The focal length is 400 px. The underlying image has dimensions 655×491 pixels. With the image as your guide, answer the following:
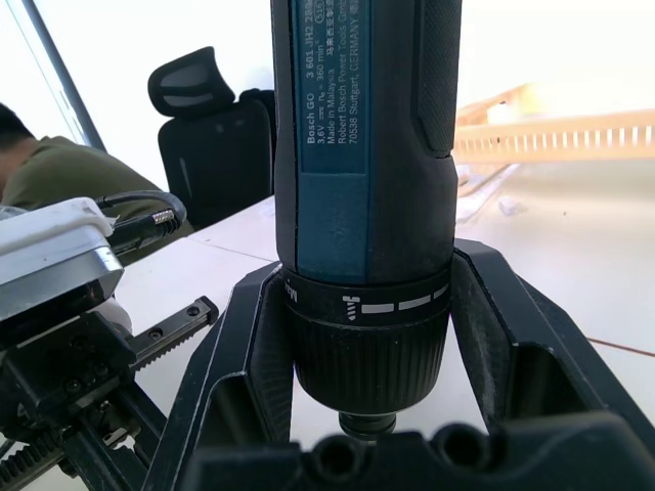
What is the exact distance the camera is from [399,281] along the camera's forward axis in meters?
0.075

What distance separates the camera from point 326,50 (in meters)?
0.065

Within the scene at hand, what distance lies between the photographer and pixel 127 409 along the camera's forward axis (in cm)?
14.7

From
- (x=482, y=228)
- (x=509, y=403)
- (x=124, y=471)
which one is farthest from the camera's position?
(x=482, y=228)

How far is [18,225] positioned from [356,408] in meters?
0.097

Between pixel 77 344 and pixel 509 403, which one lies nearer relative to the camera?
pixel 509 403

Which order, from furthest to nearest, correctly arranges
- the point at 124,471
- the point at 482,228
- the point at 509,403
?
1. the point at 482,228
2. the point at 124,471
3. the point at 509,403

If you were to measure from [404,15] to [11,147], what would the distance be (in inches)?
44.15

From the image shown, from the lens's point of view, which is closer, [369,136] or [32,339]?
[369,136]

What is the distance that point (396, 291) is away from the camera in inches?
2.96

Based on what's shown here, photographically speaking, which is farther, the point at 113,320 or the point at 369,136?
the point at 113,320

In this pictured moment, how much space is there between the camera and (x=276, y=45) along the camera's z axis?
0.070 meters

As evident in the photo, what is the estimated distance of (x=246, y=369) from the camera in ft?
0.203

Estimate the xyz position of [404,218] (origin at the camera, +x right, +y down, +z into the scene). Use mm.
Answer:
(14, -4, 72)

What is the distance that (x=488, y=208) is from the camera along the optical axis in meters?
0.437

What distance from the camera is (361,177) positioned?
70 millimetres

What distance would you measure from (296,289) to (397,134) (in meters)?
0.036

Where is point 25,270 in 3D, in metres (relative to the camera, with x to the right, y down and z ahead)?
(-0.075, 0.007, 0.098)

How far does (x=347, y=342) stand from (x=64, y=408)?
4.41 inches

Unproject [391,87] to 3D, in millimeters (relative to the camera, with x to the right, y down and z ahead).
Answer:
(10, -26, 65)

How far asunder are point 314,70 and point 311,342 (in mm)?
52

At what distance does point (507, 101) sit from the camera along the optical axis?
0.580 m

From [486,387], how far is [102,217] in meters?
0.105
